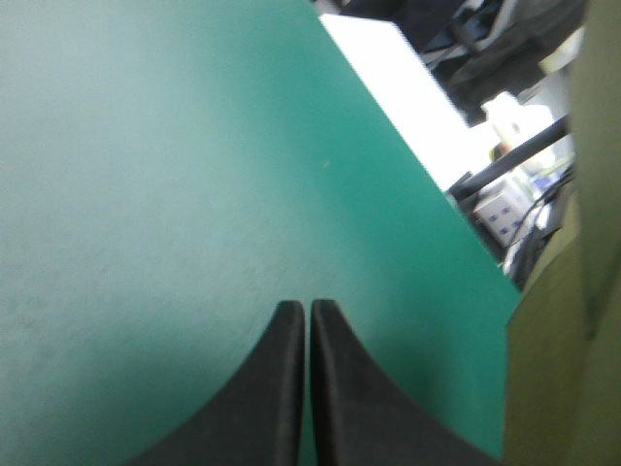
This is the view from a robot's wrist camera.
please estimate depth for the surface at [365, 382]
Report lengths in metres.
0.080m
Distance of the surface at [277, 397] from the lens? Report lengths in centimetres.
7.5cm
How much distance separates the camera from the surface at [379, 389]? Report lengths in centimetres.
7.8cm
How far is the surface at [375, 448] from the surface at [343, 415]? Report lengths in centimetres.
1.0cm
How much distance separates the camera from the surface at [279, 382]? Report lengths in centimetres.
8.0cm
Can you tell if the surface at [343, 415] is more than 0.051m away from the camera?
Yes
